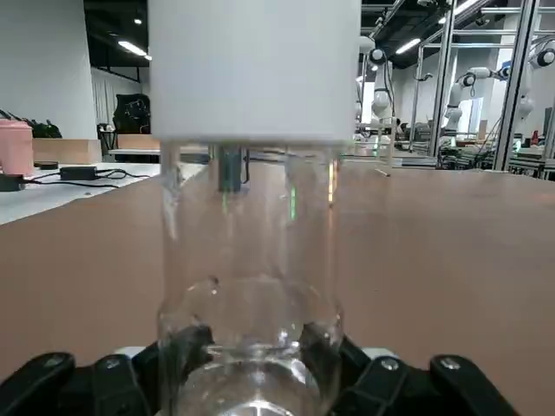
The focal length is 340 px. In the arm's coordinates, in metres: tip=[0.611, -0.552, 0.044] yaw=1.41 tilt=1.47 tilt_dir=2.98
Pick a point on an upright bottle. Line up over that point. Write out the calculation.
Upright bottle: at (249, 294)
Where the gripper would land: (261, 404)
Gap right in the picture ≈ 0.000 m
Gap up in the picture ≈ -0.059 m, ignoring height (the point only appears above the landing spot because of the viewpoint)
Picture right, in the arm's axes = (cos(yaw), sin(yaw)) = (cos(1.41), sin(1.41)) = (0.160, 0.987)
Picture up, in the arm's axes = (-sin(yaw), cos(yaw)) = (-0.987, 0.160)
Move = gap right * picture right + gap up * picture up = 0.000 * (0.160, 0.987) + (-0.059) * (-0.987, 0.160) = (0.058, -0.009) m
Target = tip + move = (0.611, -0.552) + (0.058, -0.009) = (0.669, -0.561) m
Length of the move = sqrt(0.058^2 + (-0.009)^2) = 0.059 m
Already lined up (within 0.02 m)? 0.059 >= 0.02, so no
